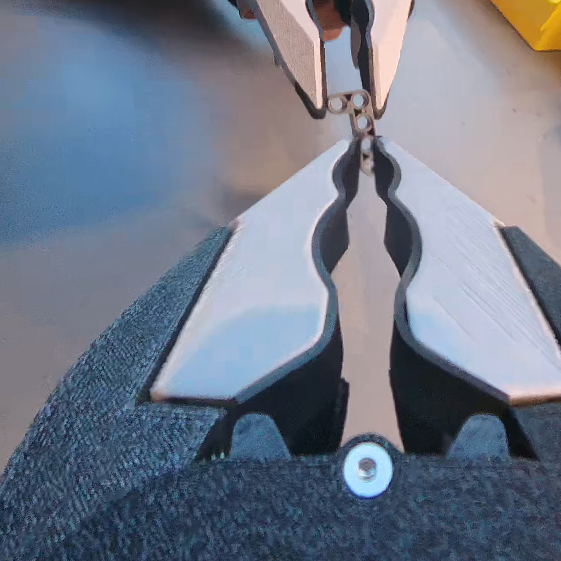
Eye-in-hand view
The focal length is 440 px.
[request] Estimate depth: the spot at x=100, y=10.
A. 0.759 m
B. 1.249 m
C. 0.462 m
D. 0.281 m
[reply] D.
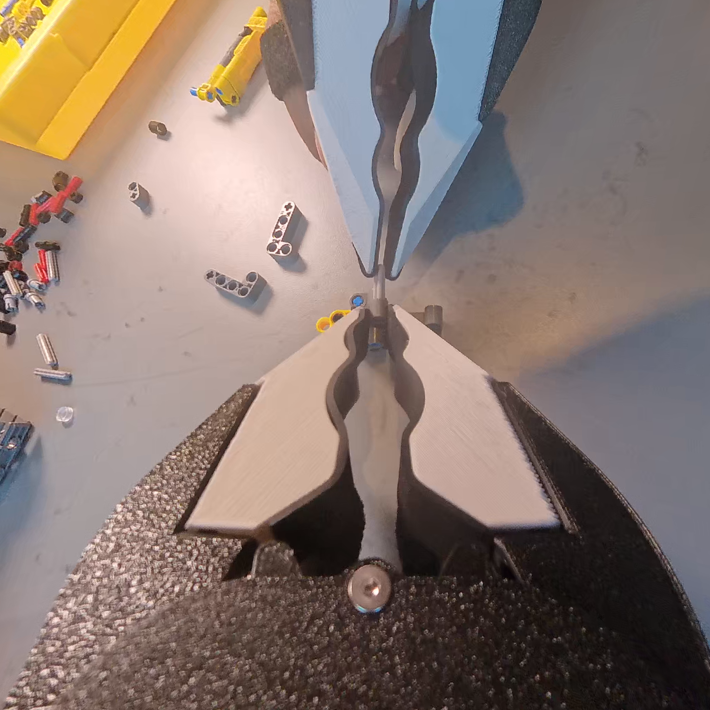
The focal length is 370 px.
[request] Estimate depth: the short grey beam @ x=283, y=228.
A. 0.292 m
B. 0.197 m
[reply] B.
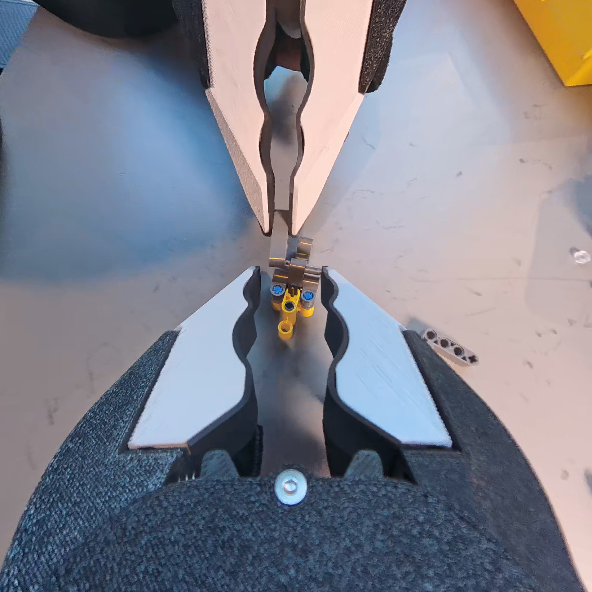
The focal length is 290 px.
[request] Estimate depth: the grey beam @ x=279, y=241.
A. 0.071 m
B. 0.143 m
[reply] B.
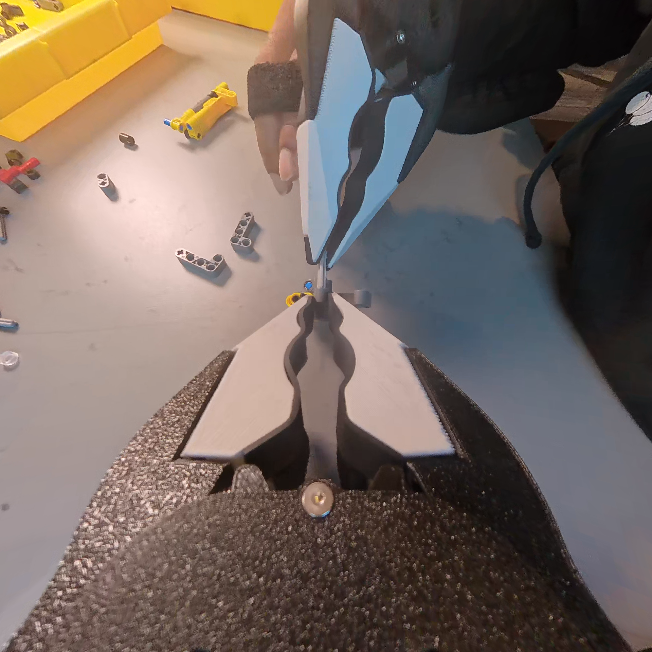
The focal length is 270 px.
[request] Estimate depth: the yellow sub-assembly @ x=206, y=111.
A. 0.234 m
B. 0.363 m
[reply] A.
